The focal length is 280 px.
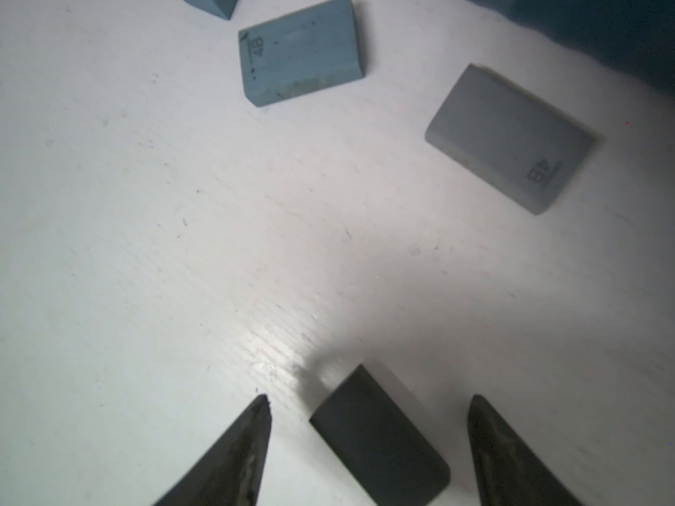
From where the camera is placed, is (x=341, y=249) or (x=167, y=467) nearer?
(x=341, y=249)

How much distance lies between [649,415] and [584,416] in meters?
0.02

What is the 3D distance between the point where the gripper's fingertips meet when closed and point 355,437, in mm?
9

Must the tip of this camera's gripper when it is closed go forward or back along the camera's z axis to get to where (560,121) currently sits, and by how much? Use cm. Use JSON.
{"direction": "back", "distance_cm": 1.7}

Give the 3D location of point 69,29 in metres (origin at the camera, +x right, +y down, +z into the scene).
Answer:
(-0.123, -0.096, 0.143)

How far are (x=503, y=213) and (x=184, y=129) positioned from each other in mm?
128

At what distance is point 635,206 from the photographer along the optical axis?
0.08 meters

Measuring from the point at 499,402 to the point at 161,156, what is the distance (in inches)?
6.21

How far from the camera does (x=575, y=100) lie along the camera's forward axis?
8.3 cm

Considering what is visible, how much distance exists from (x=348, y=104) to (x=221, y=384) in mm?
113

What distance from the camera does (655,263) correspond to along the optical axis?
7.7 cm

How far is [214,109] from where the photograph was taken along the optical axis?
0.392ft

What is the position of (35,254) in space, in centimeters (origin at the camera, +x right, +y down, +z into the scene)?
(-14.2, 0.1, 14.9)

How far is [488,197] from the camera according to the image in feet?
0.30

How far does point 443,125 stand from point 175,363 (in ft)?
0.44

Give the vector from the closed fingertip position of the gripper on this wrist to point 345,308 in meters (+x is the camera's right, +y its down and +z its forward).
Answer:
(-0.006, -0.031, 0.010)

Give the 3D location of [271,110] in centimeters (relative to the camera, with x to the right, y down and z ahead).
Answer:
(-2.5, -5.1, 11.2)

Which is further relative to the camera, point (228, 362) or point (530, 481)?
point (228, 362)

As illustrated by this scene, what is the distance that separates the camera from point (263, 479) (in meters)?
0.12

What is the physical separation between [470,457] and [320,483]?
57mm

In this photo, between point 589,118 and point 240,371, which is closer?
point 589,118

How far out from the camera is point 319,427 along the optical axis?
0.10 metres

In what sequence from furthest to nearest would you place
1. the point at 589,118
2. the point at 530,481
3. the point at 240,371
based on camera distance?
the point at 240,371 > the point at 589,118 > the point at 530,481

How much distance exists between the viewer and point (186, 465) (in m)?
0.12

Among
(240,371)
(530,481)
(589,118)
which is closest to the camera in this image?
(530,481)

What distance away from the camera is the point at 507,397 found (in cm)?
9.0

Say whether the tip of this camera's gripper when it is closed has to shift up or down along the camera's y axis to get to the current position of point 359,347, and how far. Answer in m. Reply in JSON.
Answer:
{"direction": "up", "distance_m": 0.018}
